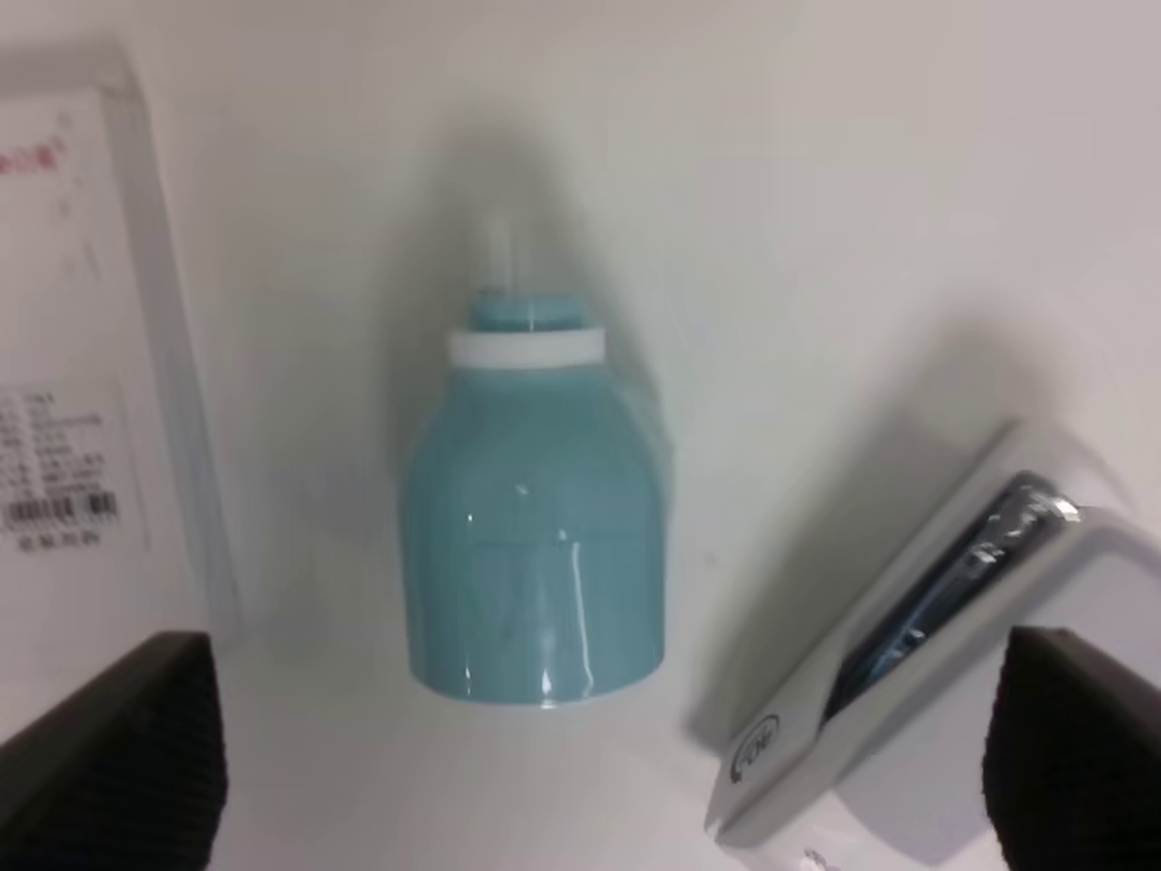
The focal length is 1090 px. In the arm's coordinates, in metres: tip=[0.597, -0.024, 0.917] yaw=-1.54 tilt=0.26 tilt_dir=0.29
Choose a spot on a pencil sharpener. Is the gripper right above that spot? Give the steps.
Pencil sharpener: at (528, 547)
Spot straight below the gripper: (634, 514)
Error right in the picture ~ -0.021 m
Error up in the picture ~ -0.003 m
Picture right, in the arm's axes = (cos(yaw), sin(yaw)) = (cos(-1.54), sin(-1.54)) = (0.031, -1.000)
Picture up, in the arm's axes = (-sin(yaw), cos(yaw)) = (1.000, 0.031)
Move = error right * picture right + error up * picture up = -0.021 * (0.031, -1.000) + (-0.003) * (1.000, 0.031) = (-0.004, 0.021) m
Target = tip + move = (0.597, -0.024) + (-0.004, 0.021) = (0.593, -0.003) m
Length of the move = sqrt((-0.004)**2 + 0.021**2) = 0.021 m
Lined up (within 0.02 m)? 0.021 >= 0.02, so no
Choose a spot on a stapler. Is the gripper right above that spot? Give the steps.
Stapler: at (944, 690)
Spot straight below the gripper: (634, 514)
Error right in the picture ~ 0.068 m
Error up in the picture ~ -0.040 m
Picture right, in the arm's axes = (cos(yaw), sin(yaw)) = (cos(-1.54), sin(-1.54)) = (0.031, -1.000)
Picture up, in the arm's axes = (-sin(yaw), cos(yaw)) = (1.000, 0.031)
Move = error right * picture right + error up * picture up = 0.068 * (0.031, -1.000) + (-0.040) * (1.000, 0.031) = (-0.038, -0.069) m
Target = tip + move = (0.597, -0.024) + (-0.038, -0.069) = (0.559, -0.093) m
Length of the move = sqrt((-0.038)**2 + (-0.069)**2) = 0.079 m
Lined up (within 0.02 m)? 0.079 >= 0.02, so no
